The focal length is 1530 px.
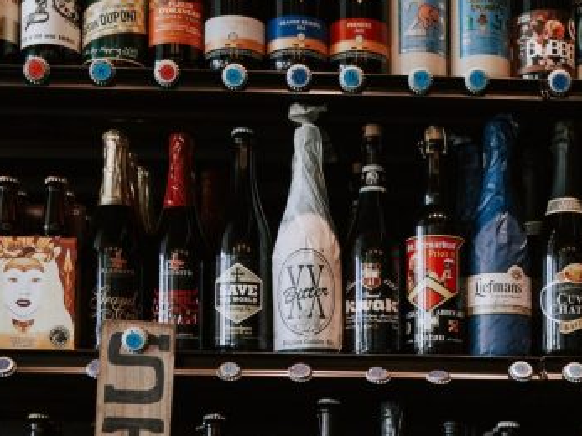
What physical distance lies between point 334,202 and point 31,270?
1.98 ft

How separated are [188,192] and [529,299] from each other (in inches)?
21.0

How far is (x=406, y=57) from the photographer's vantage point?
2195mm

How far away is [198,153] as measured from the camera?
8.06 ft

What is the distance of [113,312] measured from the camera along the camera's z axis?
84.3 inches

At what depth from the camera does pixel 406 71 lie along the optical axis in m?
2.19

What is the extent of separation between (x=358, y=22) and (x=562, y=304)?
500 mm

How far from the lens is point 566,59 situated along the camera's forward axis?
2209mm

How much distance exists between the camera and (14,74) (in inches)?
82.1

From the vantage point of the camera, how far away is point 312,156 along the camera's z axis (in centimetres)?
228

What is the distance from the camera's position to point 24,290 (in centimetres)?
211

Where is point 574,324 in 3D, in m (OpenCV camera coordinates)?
(0.40, 0.15, 2.13)

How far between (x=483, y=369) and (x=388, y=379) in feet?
0.43

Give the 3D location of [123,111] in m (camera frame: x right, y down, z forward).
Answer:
(-0.24, -0.15, 2.23)

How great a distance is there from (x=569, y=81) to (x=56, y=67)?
703mm

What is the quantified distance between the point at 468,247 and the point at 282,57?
384 mm

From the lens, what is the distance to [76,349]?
2075 millimetres

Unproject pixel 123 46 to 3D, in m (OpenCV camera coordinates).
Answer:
(-0.24, -0.24, 2.19)
